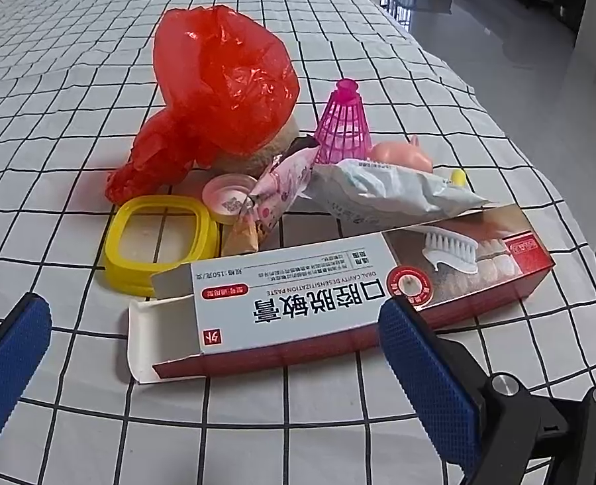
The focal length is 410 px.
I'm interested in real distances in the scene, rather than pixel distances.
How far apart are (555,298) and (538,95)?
2.344 m

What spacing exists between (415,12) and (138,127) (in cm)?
308.9

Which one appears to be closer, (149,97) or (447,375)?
(447,375)

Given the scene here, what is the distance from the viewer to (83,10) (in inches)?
22.18

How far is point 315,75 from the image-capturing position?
0.410m

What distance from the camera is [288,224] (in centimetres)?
27.1

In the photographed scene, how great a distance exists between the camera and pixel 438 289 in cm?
19.9

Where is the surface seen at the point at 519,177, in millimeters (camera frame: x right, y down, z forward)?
(201, -49, 322)

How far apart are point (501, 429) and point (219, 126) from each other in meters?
0.202

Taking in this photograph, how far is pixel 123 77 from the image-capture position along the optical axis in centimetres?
38.8

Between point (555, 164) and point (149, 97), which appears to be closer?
point (149, 97)

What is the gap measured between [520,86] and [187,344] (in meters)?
2.524

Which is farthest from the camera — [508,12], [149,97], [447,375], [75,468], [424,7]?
[508,12]

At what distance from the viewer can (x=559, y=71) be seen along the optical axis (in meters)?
2.311

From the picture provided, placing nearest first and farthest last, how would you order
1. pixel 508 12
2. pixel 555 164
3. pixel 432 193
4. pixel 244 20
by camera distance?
pixel 244 20 < pixel 432 193 < pixel 555 164 < pixel 508 12

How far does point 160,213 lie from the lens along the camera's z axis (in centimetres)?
26.7

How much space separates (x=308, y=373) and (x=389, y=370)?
0.044 meters

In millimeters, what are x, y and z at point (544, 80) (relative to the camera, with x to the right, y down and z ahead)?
(1678, -950, 2161)

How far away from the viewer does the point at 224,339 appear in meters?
0.175

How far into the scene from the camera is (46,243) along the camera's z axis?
24.1 centimetres

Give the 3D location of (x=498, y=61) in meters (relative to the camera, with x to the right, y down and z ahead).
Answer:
(1.378, -1.093, 2.250)

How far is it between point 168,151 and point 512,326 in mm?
242

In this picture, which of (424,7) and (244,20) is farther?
(424,7)
